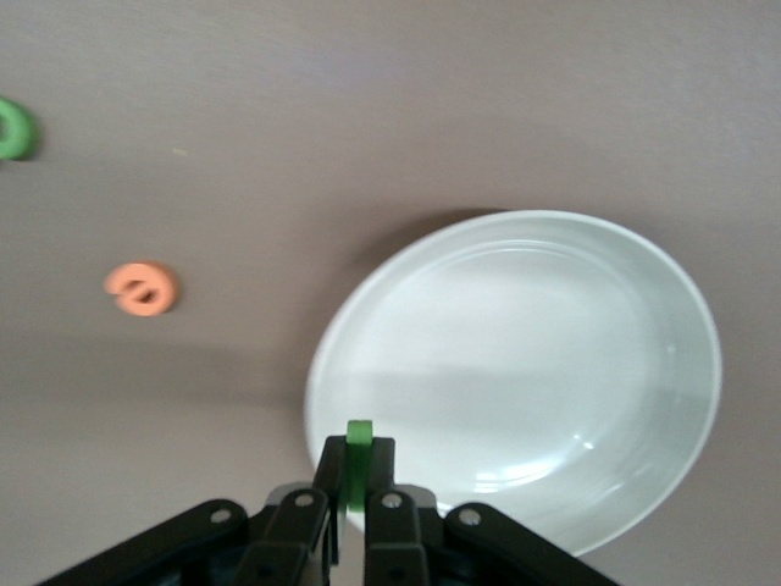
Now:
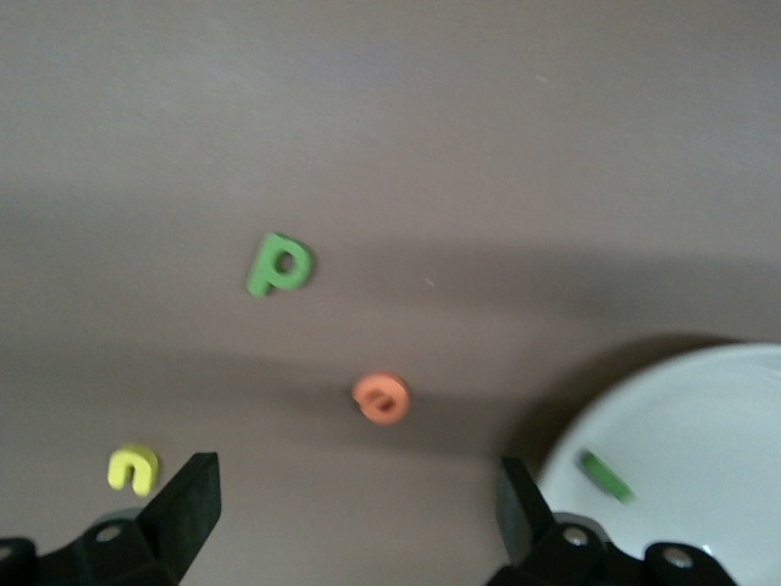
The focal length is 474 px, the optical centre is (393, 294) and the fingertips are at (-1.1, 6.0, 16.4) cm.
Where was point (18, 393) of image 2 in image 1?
out of view
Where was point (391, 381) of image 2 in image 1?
[150, 270]
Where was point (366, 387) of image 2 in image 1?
[120, 278]
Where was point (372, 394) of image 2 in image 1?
[127, 286]
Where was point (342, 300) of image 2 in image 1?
[80, 175]
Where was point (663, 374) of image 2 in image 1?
[428, 241]
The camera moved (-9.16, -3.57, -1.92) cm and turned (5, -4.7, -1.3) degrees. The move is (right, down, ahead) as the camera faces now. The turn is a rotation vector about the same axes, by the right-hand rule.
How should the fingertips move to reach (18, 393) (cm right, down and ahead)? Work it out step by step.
In image 1: out of view, so can't triangulate
Depth by eye ≈ 25.7 cm
Right of the camera ≈ -20.6 cm
Down from the camera ≈ 5.4 cm
Offset = (right, down, depth) − fingertips = (-20.6, 5.4, 25.7) − (-1.1, 6.0, 16.4) = (-19.5, -0.6, 9.3) cm
If I closed now, would that point be between the fingertips? no
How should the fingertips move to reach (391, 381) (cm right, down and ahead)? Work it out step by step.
In image 1: (150, 270)
Lens distortion: small
Corrected for the turn = (150, 270) rotated by (-5, 4.7, 1.3) degrees = (198, 307)
Parallax in x = 198 − 391 = -193 px
Pixels from centre = 198 − 393 = -195 px
Depth = (focal length × move right − pixels from centre × move ahead) / parallax = (474 × (-9.16) − (-195) × (-1.92)) / (-193) = (-4341.84 − 374.4) / (-193) = -4716.24 / (-193) = 24.4 cm
Right of the camera = (x − centre x) × depth / focal length = (391 − 393) × 24.4 / 474 = -0.1 cm
Down from the camera = (y − centre y) × depth / focal length = (381 − 294) × 24.4 / 474 = 4.5 cm
Offset = (right, down, depth) − fingertips = (-0.1, 4.5, 24.4) − (-1.1, 6.0, 16.4) = (1.0, -1.5, 8.0) cm
If I closed now, would that point be between the fingertips? no
